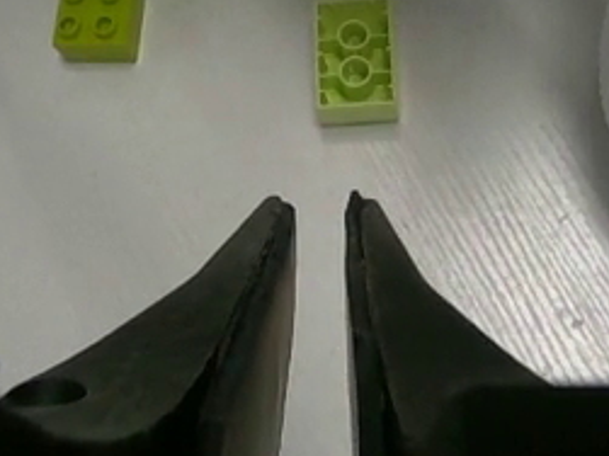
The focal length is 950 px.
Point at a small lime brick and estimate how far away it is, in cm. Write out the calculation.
Position in the image: (98, 27)
Edges: (57, 20), (141, 20)
Apparent size = 141 - 57 = 84 px
Actual size ≈ 3.5 cm
Distance = focal length × actual size / apparent size = 950 × 3.5 / 84 = 39.6 cm
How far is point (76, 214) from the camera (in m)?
0.394
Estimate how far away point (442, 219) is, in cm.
37.8
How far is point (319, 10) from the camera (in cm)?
39.3
